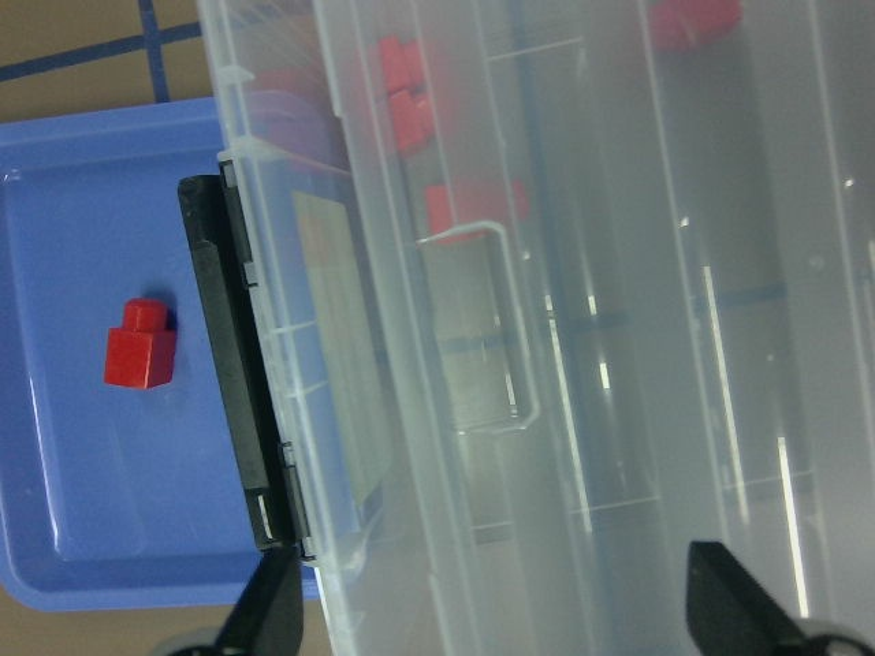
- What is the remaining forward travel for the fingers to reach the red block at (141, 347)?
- around 9.9 in
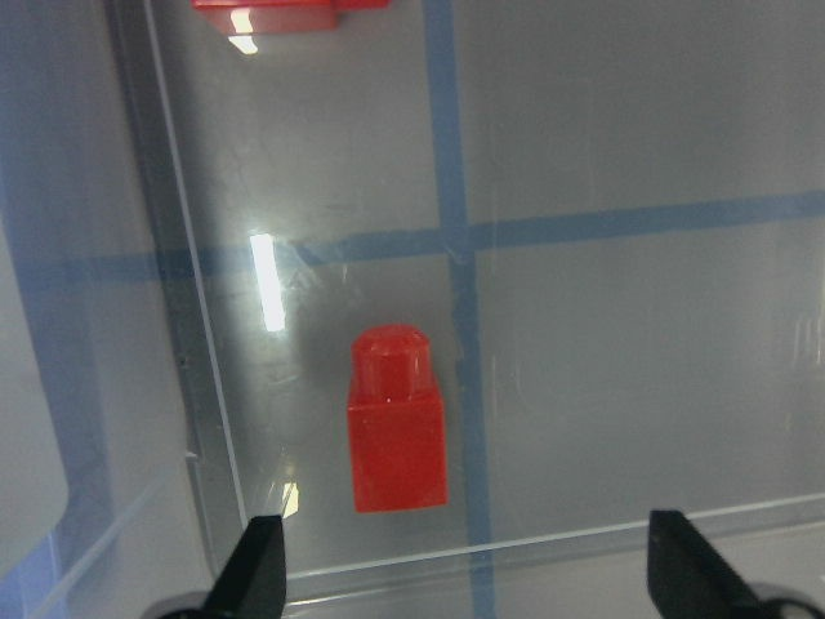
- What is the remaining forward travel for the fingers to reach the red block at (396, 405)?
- around 1.2 in
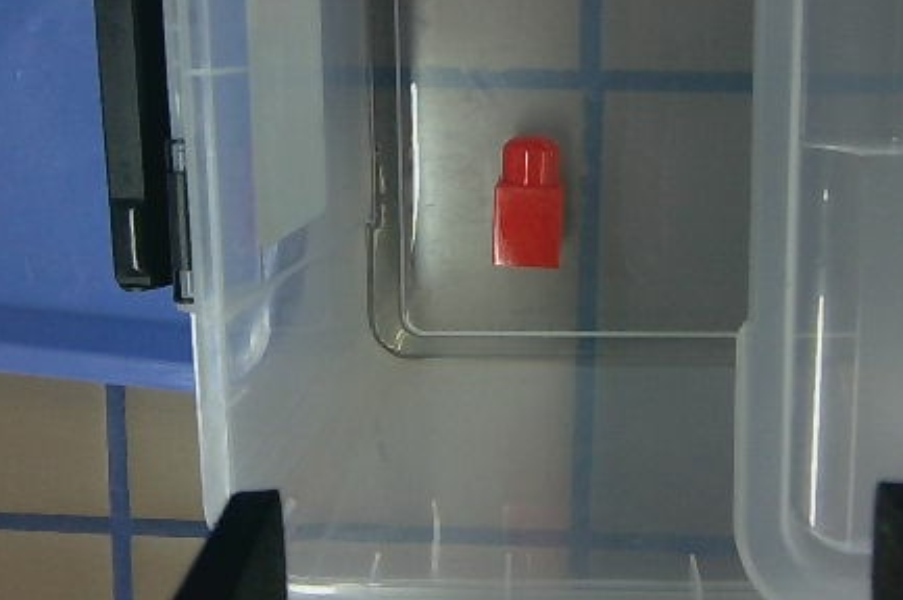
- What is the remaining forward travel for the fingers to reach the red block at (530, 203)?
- around 10.7 in
